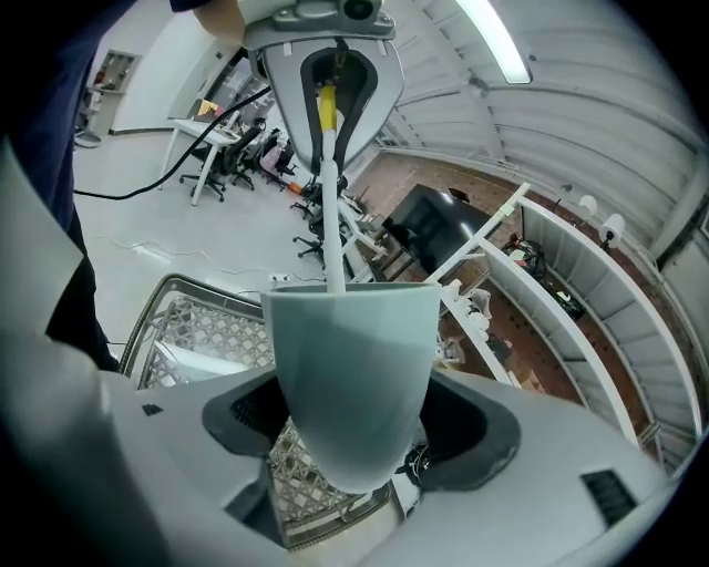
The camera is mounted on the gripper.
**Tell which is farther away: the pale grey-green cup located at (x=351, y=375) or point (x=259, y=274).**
point (x=259, y=274)

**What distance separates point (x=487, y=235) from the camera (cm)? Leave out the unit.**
93

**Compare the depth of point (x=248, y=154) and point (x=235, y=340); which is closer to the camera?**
point (x=235, y=340)

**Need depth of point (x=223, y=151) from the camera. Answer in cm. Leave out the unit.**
139

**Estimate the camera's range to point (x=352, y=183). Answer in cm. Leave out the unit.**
431

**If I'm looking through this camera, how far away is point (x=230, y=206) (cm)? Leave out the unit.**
180

